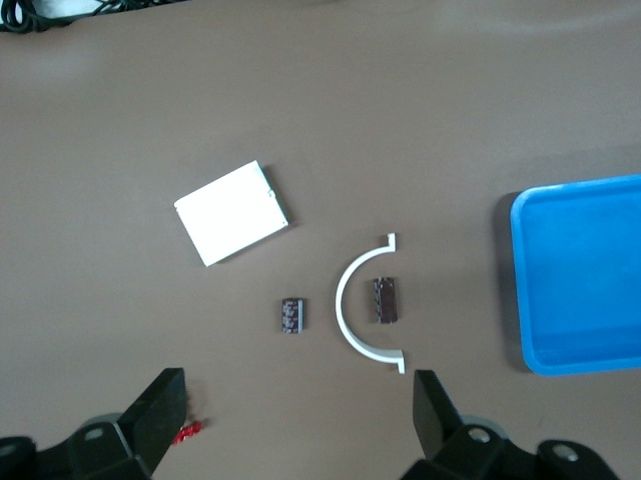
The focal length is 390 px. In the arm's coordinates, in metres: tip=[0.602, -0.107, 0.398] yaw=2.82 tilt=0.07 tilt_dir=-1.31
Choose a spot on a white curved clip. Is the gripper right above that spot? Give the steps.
White curved clip: at (384, 355)
Spot straight below the gripper: (328, 279)
Error right in the picture: about 0.078 m
Error up in the picture: about -0.109 m
Picture right, in the arm's axes = (cos(yaw), sin(yaw)) = (cos(2.82), sin(2.82)) = (-0.949, 0.316)
Picture up, in the arm's axes = (-sin(yaw), cos(yaw)) = (-0.316, -0.949)
Move = error right * picture right + error up * picture up = 0.078 * (-0.949, 0.316) + (-0.109) * (-0.316, -0.949) = (-0.040, 0.128) m
Target = tip + move = (0.602, -0.107) + (-0.040, 0.128) = (0.562, 0.021) m
Length of the move = sqrt((-0.040)^2 + 0.128^2) = 0.134 m
Lined up (within 0.02 m)? 0.134 >= 0.02, so no
